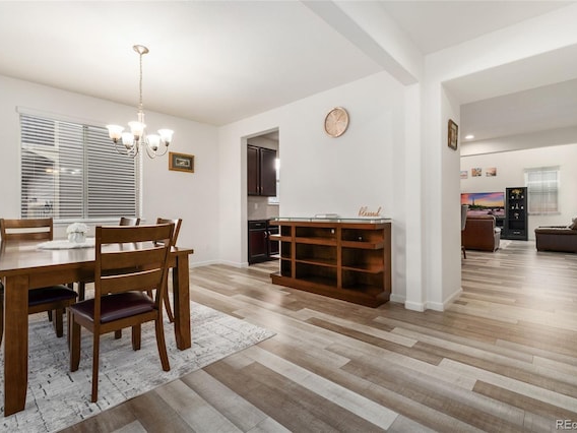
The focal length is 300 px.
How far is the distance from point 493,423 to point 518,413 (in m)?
0.19

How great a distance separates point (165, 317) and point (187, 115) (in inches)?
143

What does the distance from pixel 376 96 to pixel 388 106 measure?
23 cm

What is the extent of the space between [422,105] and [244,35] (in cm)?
191

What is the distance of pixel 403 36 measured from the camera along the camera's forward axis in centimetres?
275

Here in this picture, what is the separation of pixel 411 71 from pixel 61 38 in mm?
3395

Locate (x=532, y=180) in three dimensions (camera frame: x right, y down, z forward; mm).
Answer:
(8370, -1238, 9995)

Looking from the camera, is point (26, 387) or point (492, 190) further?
point (492, 190)

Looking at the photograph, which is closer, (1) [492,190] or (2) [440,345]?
(2) [440,345]

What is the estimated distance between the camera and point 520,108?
4.88 metres

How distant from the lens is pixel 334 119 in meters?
4.06

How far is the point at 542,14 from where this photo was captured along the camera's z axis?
7.97 feet

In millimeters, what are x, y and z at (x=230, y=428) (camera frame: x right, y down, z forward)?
(-282, 1028, 1459)

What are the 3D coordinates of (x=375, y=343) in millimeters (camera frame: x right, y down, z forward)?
(684, 993, 2330)

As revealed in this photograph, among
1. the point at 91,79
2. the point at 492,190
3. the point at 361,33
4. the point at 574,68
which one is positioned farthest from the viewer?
the point at 492,190

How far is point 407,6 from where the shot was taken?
2412 millimetres

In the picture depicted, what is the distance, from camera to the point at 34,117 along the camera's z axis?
4.06 m

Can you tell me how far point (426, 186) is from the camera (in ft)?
10.2

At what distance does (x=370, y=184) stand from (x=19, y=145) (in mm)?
4509

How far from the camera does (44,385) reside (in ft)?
6.08

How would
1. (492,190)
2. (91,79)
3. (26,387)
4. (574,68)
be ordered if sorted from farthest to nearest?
(492,190), (91,79), (574,68), (26,387)

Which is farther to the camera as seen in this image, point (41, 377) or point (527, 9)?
point (527, 9)

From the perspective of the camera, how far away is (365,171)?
376 centimetres
